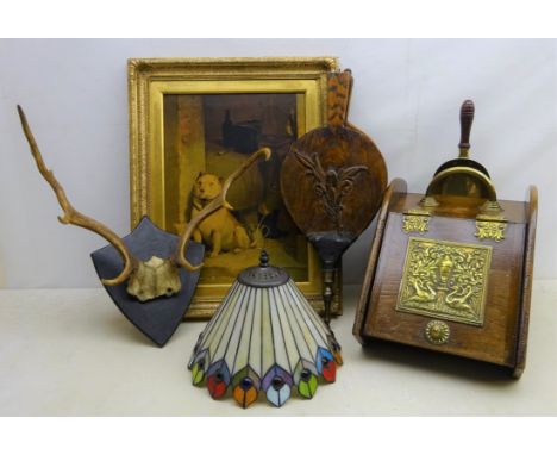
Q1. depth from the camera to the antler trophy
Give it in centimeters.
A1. 156 centimeters

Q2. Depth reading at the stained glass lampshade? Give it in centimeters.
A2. 135 centimeters

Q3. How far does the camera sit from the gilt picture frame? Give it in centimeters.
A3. 165 centimeters

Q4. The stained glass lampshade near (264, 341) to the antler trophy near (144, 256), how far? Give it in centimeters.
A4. 37 centimeters

